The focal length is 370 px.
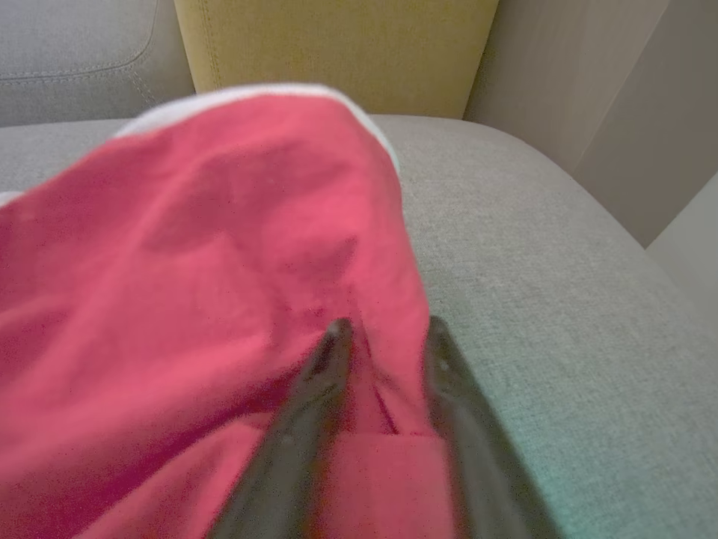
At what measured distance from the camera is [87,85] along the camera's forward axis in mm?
386

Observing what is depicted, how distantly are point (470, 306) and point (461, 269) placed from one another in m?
0.023

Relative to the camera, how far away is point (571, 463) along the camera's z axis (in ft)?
0.400

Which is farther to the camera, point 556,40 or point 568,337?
point 556,40

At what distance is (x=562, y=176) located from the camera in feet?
0.896

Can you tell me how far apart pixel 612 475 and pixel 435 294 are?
97mm

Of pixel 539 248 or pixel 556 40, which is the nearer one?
pixel 539 248

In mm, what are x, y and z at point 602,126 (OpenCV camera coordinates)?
(221, -130, 328)

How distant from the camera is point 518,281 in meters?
0.183

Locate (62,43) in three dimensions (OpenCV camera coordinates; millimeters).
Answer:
(-299, -228, 390)

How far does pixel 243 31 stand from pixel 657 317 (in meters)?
0.385

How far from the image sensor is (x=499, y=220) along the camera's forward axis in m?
0.219

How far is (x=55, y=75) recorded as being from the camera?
0.376 metres

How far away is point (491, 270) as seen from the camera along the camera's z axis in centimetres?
18.6

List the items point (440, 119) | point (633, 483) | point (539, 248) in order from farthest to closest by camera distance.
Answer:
point (440, 119) → point (539, 248) → point (633, 483)

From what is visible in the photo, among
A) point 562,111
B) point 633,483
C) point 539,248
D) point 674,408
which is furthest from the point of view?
point 562,111

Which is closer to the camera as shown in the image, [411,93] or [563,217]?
[563,217]

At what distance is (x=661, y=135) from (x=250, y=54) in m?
0.394

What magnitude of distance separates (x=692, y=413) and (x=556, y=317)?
0.066 metres

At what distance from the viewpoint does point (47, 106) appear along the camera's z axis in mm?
377

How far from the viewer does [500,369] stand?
146 millimetres

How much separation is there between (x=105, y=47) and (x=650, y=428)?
55.2 cm

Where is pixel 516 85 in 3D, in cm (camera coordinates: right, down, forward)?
(17.4, -20.3, 40.9)
